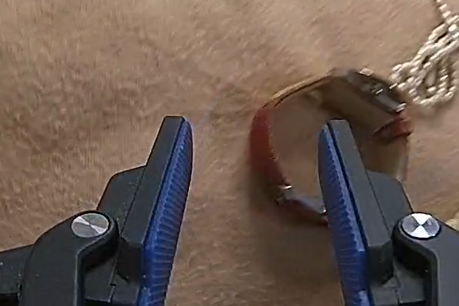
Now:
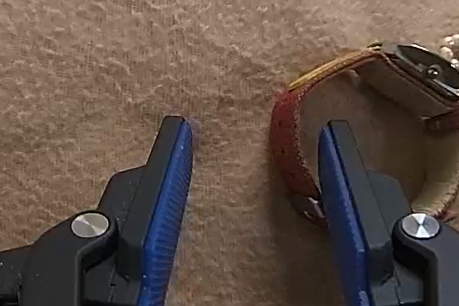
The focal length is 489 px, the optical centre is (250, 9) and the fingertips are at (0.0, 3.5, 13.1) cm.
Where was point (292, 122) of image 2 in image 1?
[266, 130]
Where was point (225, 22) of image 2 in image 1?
[213, 55]
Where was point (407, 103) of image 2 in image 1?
[359, 117]
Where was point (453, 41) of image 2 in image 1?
[402, 68]
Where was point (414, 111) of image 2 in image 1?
[365, 123]
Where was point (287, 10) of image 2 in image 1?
[262, 46]
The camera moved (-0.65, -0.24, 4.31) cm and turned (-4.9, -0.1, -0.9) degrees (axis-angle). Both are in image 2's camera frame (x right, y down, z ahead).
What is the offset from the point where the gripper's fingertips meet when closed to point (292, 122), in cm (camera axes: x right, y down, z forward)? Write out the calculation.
Same point in image 1: (266, 130)
Lens distortion: small
With the camera's turn undone = (266, 130) rotated by (4.9, 0.1, 0.9) degrees = (265, 87)
Shift in y = 87 − 122 = -35 px
Pixels from centre = 87 − 9 = 78 px
Depth = (focal length × move down − pixels from centre × move ahead) / shift = (489 × (-0.24) − 78 × 4.31) / (-35) = (-117.36 − 336.18) / (-35) = -453.54 / (-35) = 13.0 cm
Right of the camera = (x − centre x) × depth / focal length = (292 − 250) × 13.0 / 489 = 1.1 cm
Down from the camera = (y − centre y) × depth / focal length = (122 − 9) × 13.0 / 489 = 3.0 cm
Offset = (right, down, depth) − fingertips = (1.1, 3.0, 13.0) − (0.0, 3.5, 13.1) = (1.1, -0.5, -0.1) cm
Between the fingers? yes
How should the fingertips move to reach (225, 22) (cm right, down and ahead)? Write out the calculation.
Same point in image 1: (213, 55)
Lens distortion: small
With the camera's turn undone = (213, 55) rotated by (4.9, 0.1, 0.9) degrees = (214, 12)
Shift in x = 214 − 225 = -11 px
Pixels from centre = 214 − 250 = -36 px
Depth = (focal length × move right − pixels from centre × move ahead) / shift = (489 × (-0.65) − (-36) × 4.31) / (-11) = (-317.85 − (-155.16)) / (-11) = -162.69 / (-11) = 14.8 cm
Right of the camera = (x − centre x) × depth / focal length = (225 − 250) × 14.8 / 489 = -0.8 cm
Down from the camera = (y − centre y) × depth / focal length = (22 − 9) × 14.8 / 489 = 0.4 cm
Offset = (right, down, depth) − fingertips = (-0.8, 0.4, 14.8) − (0.0, 3.5, 13.1) = (-0.8, -3.1, 1.7) cm
Between the fingers? no
